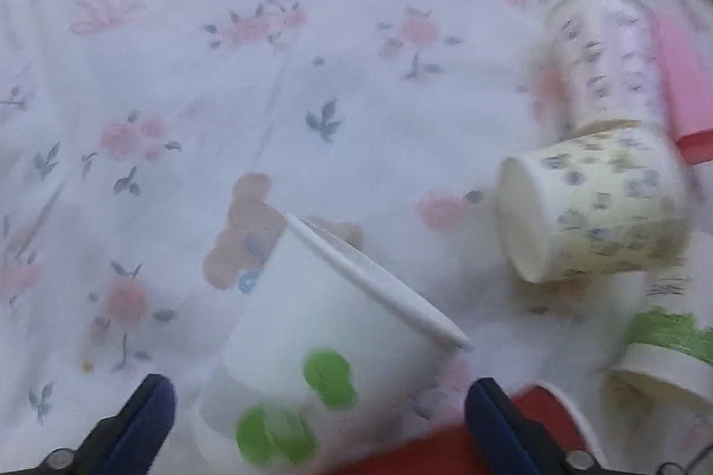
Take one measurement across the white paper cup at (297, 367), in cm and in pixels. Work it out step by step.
True span: about 5.1 cm
Edges: (237, 323), (378, 427)
Span in pixels = sqrt((378 - 237)^2 + (427 - 323)^2) = 175 px
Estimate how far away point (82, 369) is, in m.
0.149
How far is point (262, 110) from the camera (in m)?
0.159
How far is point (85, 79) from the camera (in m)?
0.155
